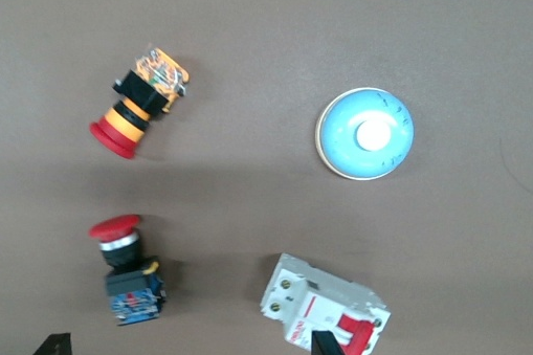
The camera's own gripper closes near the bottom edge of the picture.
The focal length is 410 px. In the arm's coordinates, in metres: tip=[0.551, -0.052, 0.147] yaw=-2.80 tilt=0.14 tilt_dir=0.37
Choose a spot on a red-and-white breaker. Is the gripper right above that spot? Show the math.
Red-and-white breaker: pixel (325, 310)
Where the gripper would land: (229, 244)
Offset right in the picture: about 0.065 m
Offset up in the picture: about -0.024 m
Picture right, in the arm's axes = (cos(yaw), sin(yaw)) = (cos(-2.80), sin(-2.80)) = (-0.942, -0.335)
Picture up, in the arm's axes = (-sin(yaw), cos(yaw)) = (0.335, -0.942)
Move = offset right * picture right + offset up * picture up = 0.065 * (-0.942, -0.335) + (-0.024) * (0.335, -0.942) = (-0.069, 0.001) m
New position = tip + move = (0.551, -0.052) + (-0.069, 0.001) = (0.482, -0.051) m
Distance to move = sqrt((-0.069)^2 + 0.001^2) = 0.069 m
Lined up (within 0.02 m)? 0.069 >= 0.02, so no
